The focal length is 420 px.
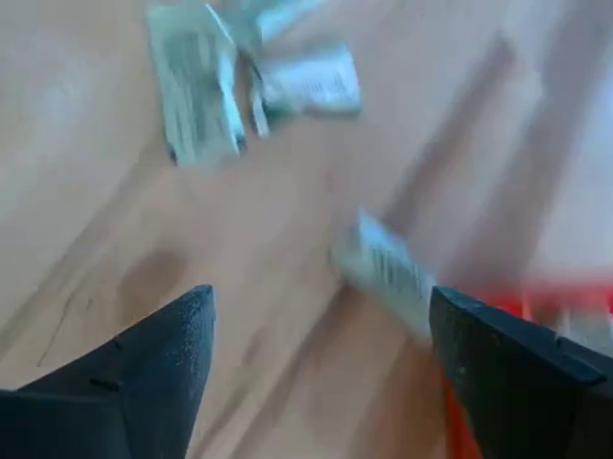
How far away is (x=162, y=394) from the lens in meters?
0.072

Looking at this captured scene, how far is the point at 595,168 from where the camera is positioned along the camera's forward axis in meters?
0.270

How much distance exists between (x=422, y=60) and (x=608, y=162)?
6.05 inches

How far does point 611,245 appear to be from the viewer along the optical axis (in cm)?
26.9

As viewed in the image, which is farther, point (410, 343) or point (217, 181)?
point (410, 343)

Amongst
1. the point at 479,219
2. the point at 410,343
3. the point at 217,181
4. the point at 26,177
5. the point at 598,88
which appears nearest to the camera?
the point at 26,177

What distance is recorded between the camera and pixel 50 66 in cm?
14.7

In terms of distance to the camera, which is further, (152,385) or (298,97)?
(298,97)

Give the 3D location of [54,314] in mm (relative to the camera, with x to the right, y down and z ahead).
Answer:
(-89, 30, 141)

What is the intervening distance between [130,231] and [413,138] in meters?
0.141

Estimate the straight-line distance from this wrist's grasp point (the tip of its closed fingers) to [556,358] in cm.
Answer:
5.4

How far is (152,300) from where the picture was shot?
15.5 cm

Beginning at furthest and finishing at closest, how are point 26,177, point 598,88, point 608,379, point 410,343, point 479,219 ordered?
point 598,88, point 479,219, point 410,343, point 26,177, point 608,379

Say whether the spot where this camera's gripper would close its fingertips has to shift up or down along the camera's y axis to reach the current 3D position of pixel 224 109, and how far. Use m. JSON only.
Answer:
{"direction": "up", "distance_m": 0.066}

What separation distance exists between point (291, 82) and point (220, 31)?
36 mm

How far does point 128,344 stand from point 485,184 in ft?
0.687

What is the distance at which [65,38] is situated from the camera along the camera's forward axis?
0.149 meters

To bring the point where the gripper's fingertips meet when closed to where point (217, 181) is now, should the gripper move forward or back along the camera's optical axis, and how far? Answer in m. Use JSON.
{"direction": "forward", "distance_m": 0.060}

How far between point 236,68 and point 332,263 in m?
0.094

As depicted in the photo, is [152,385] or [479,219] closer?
[152,385]

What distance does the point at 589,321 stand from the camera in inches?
8.01

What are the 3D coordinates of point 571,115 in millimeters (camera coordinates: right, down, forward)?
(165, -71, 265)

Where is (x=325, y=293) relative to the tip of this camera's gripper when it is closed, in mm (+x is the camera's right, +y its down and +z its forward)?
(2, 10, 75)

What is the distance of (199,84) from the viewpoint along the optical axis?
0.522 feet

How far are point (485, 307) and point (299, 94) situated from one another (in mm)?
120

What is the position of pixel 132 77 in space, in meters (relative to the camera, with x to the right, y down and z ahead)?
(-0.068, -0.059, 0.158)

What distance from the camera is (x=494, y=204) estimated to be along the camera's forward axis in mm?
231
